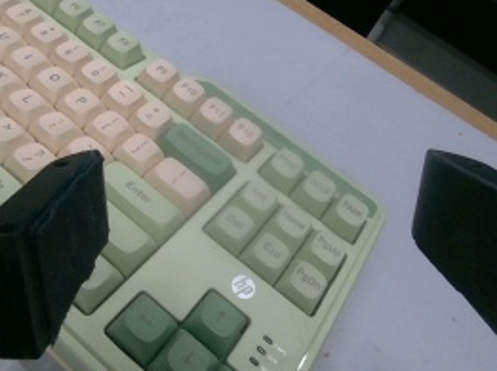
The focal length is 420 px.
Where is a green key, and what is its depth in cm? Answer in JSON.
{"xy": [185, 147], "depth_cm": 19.5}
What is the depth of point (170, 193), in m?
0.180
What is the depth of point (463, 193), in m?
0.084
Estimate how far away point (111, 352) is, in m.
0.137
